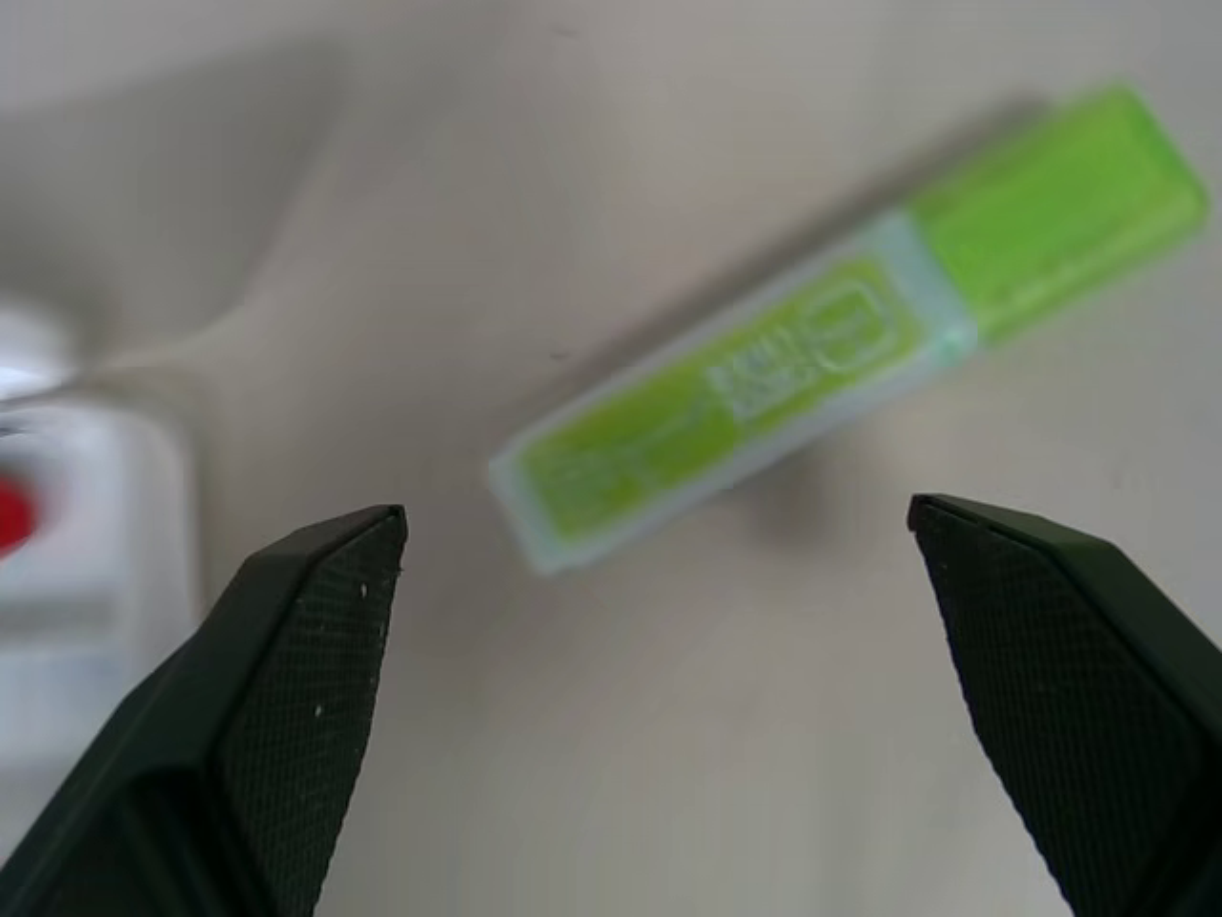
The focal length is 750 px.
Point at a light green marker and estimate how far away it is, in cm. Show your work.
Pixel: (841, 362)
Opposite edges: (512, 522), (1173, 144)
Size in the image = √((1173 - 512)² + (522 - 144)²) = 761 px
Real size ≈ 10.4 cm
Distance = focal length × real size / size in the image = 750 × 10.4 / 761 = 10.2 cm
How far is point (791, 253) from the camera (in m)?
0.118
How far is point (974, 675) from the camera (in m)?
0.089
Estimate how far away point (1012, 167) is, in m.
0.100
